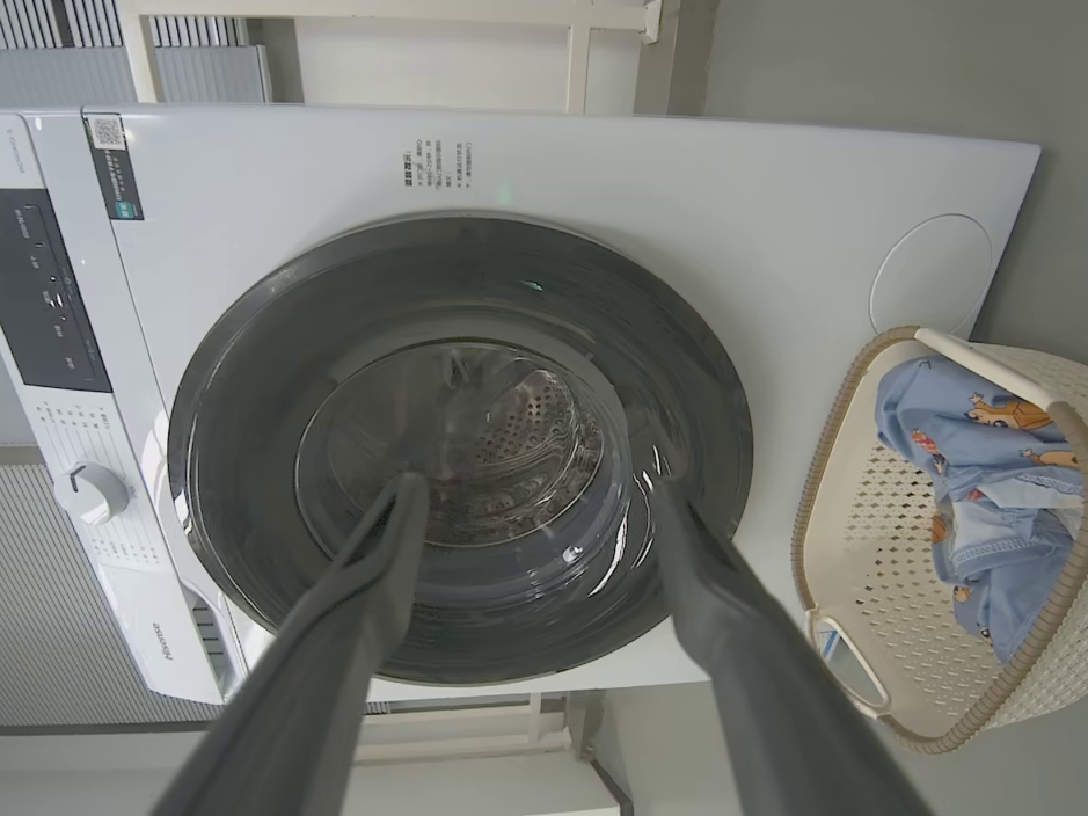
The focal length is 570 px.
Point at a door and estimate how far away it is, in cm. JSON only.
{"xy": [246, 445], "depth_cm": 42.8}
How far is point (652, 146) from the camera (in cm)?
38.6
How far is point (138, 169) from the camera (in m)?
0.360
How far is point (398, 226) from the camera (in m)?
0.348
